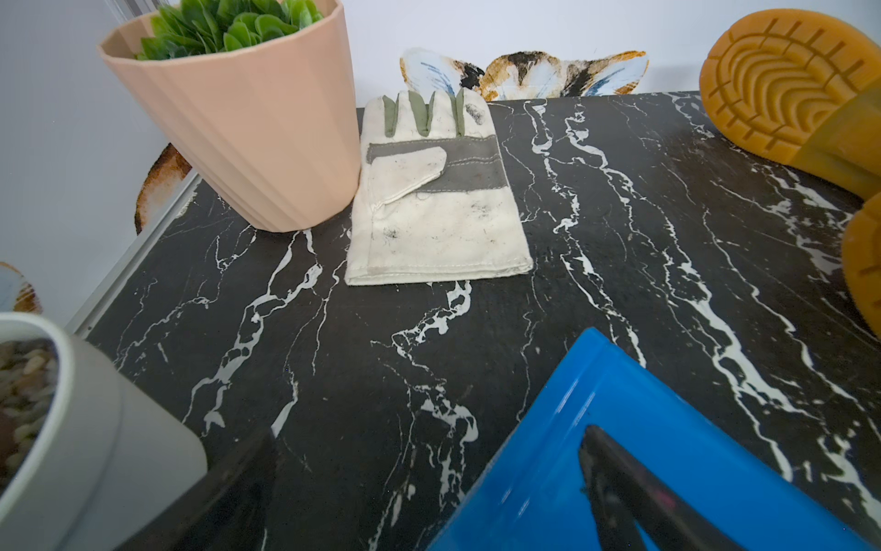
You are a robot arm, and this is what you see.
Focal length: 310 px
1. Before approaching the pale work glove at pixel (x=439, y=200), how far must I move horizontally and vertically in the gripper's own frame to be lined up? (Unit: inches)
right 0.3, up 0.8
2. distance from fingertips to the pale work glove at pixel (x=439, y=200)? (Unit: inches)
7.4
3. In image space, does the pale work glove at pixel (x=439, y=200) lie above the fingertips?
yes
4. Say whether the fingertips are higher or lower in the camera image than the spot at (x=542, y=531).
higher
